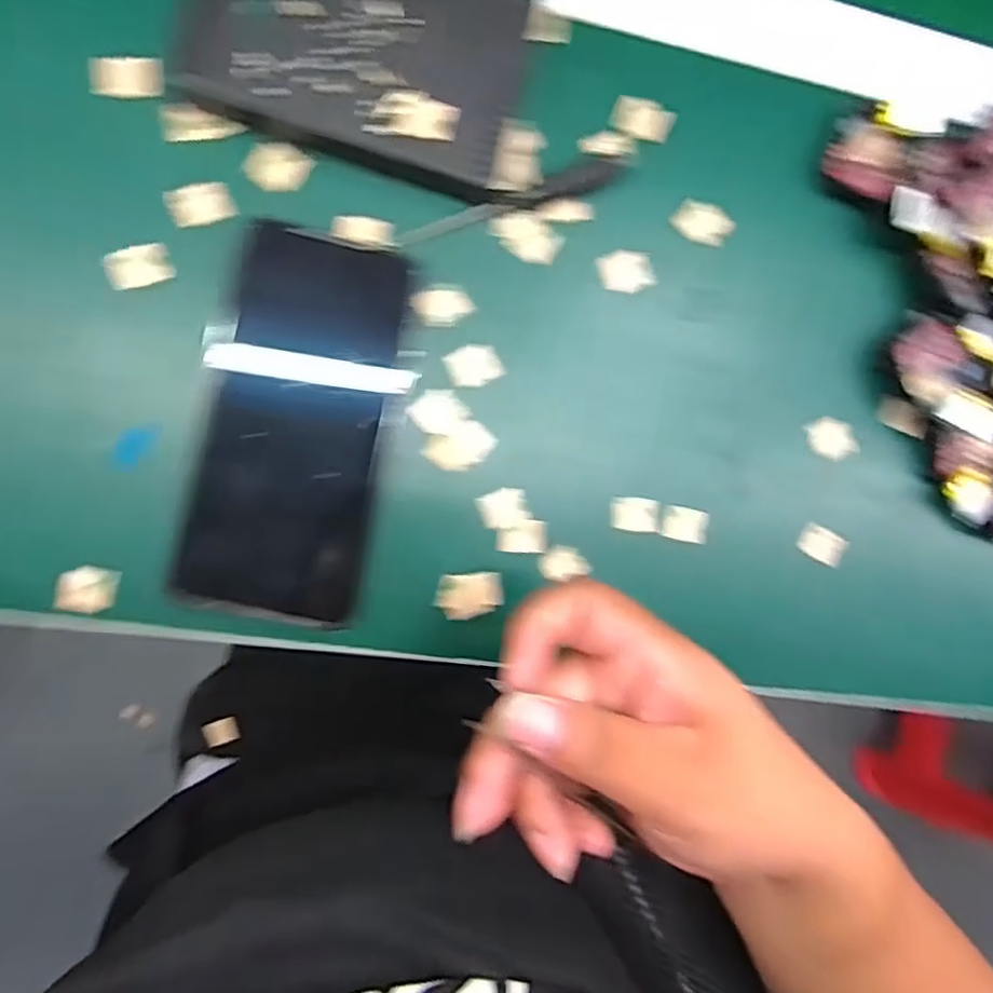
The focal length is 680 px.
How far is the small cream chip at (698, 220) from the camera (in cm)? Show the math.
Edge pixels: (678, 207), (727, 239)
Physical size across the view ~ 2.7 cm
Size in the image = sqrt((727 - 678)**2 + (239 - 207)**2) = 59 px
Depth = focal length * physical size / size in the image = 680 * 2.7 / 59 = 31.1 cm
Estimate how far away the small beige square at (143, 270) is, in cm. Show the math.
Edge pixels: (106, 278), (169, 256)
Physical size across the view ~ 2.8 cm
Size in the image = sqrt((169 - 106)**2 + (278 - 256)**2) = 67 px
Depth = focal length * physical size / size in the image = 680 * 2.8 / 67 = 28.4 cm
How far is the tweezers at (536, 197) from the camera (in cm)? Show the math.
Edge pixels: (404, 248), (618, 157)
Physical size across the view ~ 10.4 cm
Size in the image = sqrt((618 - 404)**2 + (248 - 157)**2) = 233 px
Depth = focal length * physical size / size in the image = 680 * 10.4 / 233 = 30.4 cm
